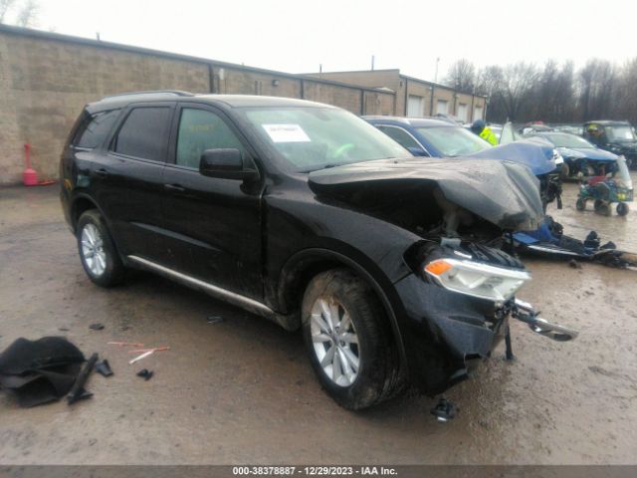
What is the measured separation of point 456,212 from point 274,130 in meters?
1.46

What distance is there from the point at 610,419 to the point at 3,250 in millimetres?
6756

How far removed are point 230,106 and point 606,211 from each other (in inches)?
343

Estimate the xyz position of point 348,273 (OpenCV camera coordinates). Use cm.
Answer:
(18, 20, 284)

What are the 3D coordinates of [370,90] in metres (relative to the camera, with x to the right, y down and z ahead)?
(2.89, -8.23, 26.92)

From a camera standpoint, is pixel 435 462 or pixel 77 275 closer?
pixel 435 462

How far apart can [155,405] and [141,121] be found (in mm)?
2492

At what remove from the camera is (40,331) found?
390cm

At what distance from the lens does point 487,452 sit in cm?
259

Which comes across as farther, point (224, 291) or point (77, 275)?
point (77, 275)

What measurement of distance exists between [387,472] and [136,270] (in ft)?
11.3

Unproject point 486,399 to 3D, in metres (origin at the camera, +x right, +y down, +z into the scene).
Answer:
(1.05, 1.01, 3.04)

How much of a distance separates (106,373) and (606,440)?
3.07 meters

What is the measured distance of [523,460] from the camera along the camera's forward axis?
253 cm

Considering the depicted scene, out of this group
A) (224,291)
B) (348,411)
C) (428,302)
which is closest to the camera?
(428,302)

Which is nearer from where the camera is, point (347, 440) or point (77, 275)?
point (347, 440)

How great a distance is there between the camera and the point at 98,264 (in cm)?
483

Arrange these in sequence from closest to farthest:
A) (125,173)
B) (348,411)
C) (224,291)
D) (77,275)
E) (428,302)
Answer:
1. (428,302)
2. (348,411)
3. (224,291)
4. (125,173)
5. (77,275)

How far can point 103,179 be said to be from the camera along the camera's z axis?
4488 mm

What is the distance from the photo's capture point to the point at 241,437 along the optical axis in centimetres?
267

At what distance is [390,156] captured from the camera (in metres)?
3.90

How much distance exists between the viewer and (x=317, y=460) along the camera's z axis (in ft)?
8.25

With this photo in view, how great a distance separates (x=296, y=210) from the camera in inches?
117
